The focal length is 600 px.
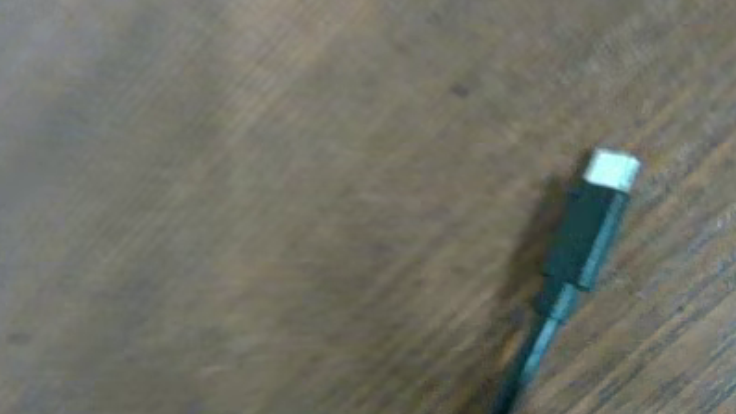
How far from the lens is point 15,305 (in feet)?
0.540

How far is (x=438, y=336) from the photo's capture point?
4.95 inches

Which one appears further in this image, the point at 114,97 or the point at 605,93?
the point at 114,97

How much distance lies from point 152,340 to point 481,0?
0.363ft

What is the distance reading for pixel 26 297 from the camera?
16.4 cm

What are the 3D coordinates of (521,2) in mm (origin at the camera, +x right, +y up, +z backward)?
(34, 44, -130)

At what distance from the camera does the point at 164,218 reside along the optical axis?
15.3 cm

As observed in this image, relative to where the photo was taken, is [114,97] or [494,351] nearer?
[494,351]

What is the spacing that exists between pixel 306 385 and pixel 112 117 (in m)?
0.086

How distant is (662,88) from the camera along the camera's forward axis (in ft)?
0.386

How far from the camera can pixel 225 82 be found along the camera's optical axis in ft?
0.499

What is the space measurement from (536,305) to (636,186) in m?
0.031

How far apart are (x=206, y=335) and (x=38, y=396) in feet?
0.170

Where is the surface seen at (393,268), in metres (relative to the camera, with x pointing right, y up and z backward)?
(0.006, -0.013, -0.131)

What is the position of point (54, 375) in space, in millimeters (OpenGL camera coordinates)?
(-80, -43, -157)

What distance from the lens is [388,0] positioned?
140 millimetres

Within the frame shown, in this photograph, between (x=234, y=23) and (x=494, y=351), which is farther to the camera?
(x=234, y=23)

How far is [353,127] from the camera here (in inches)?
5.47

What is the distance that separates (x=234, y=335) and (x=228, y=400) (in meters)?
0.015

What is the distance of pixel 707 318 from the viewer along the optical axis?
10.9 cm
